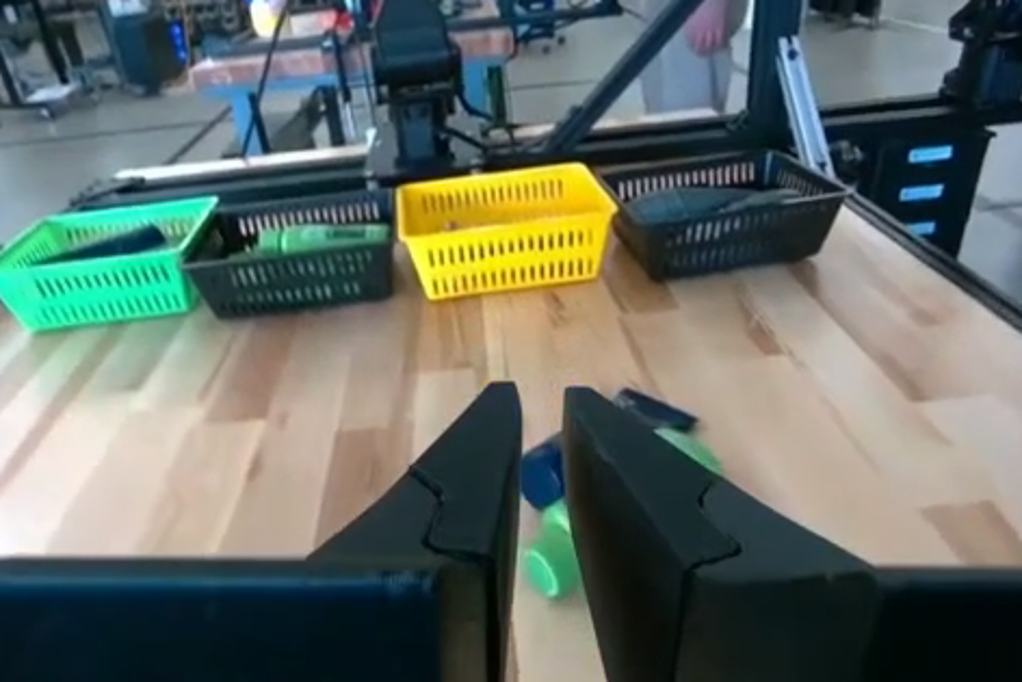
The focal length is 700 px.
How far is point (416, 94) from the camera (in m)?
0.70
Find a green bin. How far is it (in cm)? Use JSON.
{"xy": [120, 289], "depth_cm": 51.5}
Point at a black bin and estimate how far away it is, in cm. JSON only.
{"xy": [765, 234], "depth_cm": 49.9}
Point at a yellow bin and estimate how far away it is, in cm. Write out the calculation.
Position in the image: (505, 232)
Edges: (406, 244), (610, 217)
Apparent size = √((610 - 406)² + (244 - 217)²) = 206 px
Physical size ≈ 14.2 cm
Depth = focal length × physical size / apparent size = 700 × 14.2 / 206 = 48.3 cm
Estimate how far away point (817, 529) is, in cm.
30.3
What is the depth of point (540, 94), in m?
3.68
